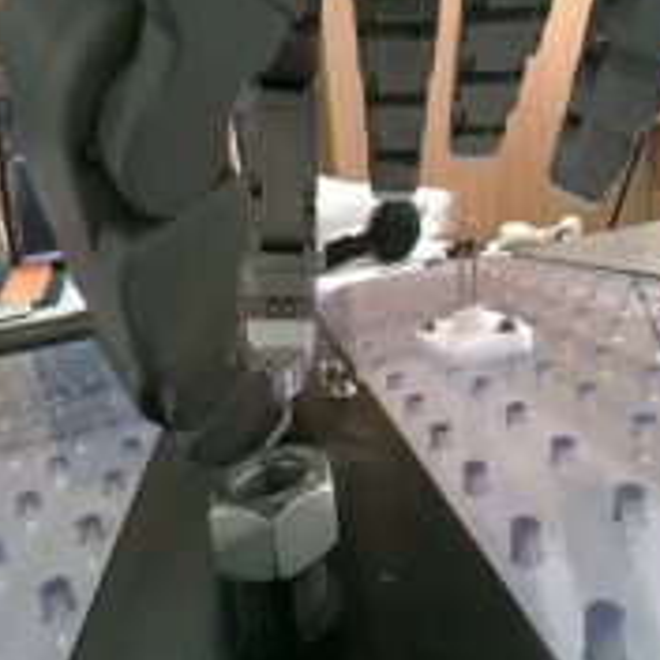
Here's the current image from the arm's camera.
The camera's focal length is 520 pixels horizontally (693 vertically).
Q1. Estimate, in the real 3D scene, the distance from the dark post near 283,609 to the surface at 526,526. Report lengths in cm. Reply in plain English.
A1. Around 5.5 centimetres.

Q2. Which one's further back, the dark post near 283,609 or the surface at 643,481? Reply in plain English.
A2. The surface at 643,481, it's more distant.

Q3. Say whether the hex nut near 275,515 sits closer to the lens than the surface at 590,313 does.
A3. Yes.

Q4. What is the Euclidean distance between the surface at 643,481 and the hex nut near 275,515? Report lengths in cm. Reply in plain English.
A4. Just about 8.5 centimetres.

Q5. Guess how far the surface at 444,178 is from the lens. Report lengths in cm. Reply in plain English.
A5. Estimated at 260.4 centimetres.

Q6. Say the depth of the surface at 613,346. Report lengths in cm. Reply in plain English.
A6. About 18.5 centimetres.

